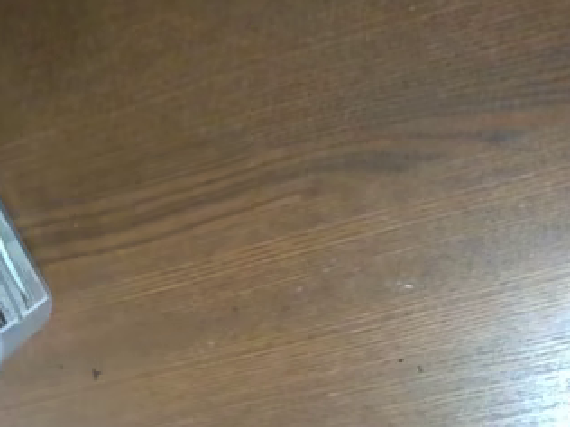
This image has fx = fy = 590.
Along the camera's viewing axis, the spot at pixel (529, 15) is 28.6 cm out.
The spot at pixel (148, 415) has a depth from the camera of 32.0 cm.
The camera sees the spot at pixel (560, 364) at a depth of 31.0 cm.
The estimated distance from the spot at pixel (529, 15) to the spot at pixel (193, 238) is 19.6 cm.
Looking through the camera, the spot at pixel (379, 29) is about 28.9 cm away.
The depth of the spot at pixel (9, 182) is 30.3 cm.
The camera sees the spot at pixel (193, 238) at a depth of 30.5 cm.
The spot at pixel (9, 182) and the spot at pixel (560, 364) sit about 30.4 cm from each other.
